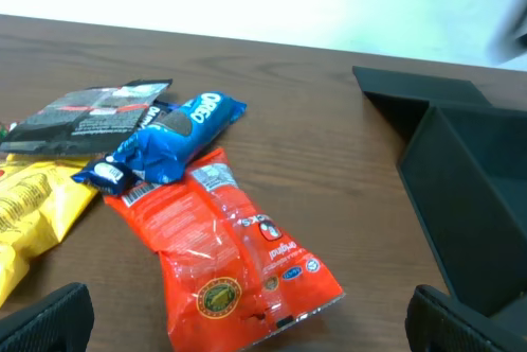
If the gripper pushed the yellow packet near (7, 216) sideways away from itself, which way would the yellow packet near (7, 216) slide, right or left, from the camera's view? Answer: left
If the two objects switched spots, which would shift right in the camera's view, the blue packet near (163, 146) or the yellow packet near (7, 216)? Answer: the yellow packet
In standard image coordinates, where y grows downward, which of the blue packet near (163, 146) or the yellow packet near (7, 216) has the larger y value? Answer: the yellow packet
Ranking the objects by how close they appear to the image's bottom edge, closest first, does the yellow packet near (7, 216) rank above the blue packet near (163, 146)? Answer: yes
